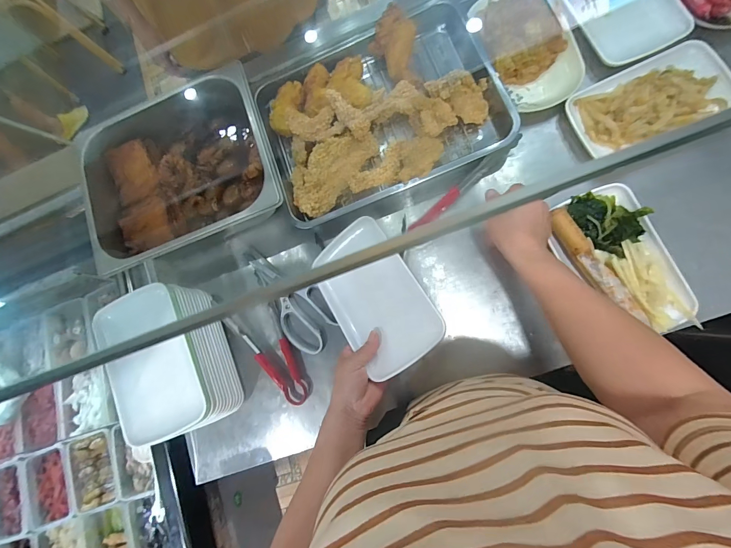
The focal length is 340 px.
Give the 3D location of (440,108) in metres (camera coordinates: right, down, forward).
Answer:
(0.116, -0.255, 0.527)

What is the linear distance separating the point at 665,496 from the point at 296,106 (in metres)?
0.638

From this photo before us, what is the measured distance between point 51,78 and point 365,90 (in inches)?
79.25

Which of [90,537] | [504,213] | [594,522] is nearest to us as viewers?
[594,522]

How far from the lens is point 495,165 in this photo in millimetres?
539

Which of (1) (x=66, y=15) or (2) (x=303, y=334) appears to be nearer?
(2) (x=303, y=334)

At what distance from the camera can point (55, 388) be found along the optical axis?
87.3cm

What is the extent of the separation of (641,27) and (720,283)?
1.368ft

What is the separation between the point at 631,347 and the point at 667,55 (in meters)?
0.491

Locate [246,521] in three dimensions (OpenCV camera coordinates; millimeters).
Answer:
(-255, 529, 733)

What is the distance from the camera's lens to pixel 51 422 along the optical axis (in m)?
0.907

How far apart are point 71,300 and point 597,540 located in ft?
3.774

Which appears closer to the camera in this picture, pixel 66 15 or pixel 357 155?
pixel 357 155

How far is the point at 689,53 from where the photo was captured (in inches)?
19.84

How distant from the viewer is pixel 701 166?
1.625ft

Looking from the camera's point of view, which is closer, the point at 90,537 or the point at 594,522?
the point at 594,522

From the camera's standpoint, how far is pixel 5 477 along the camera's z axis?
89.2 cm

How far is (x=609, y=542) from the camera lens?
157 mm

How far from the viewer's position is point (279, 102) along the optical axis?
58.8cm

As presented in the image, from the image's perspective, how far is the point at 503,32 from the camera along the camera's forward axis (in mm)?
562

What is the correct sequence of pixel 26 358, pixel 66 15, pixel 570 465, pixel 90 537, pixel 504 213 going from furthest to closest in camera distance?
pixel 66 15
pixel 26 358
pixel 90 537
pixel 504 213
pixel 570 465

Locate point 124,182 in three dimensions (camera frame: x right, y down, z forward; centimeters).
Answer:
(-43.1, -16.4, 61.4)

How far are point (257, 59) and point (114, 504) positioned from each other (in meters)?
1.086
